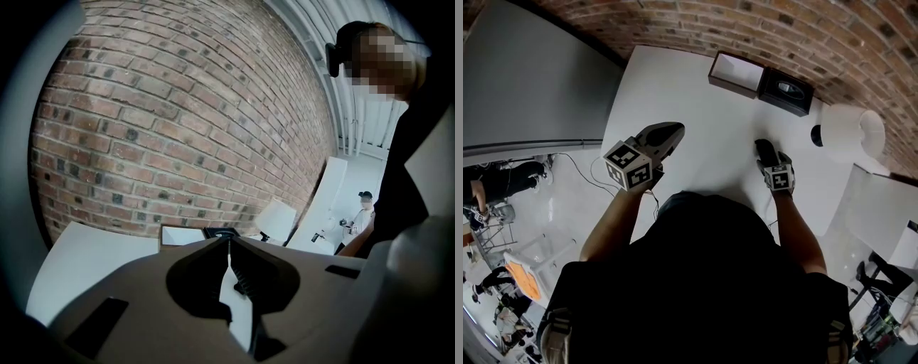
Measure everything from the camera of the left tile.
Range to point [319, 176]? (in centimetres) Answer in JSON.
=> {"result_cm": 127.9}
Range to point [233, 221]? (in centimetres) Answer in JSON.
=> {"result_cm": 63.8}
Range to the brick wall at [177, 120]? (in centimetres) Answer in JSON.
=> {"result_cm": 32.7}
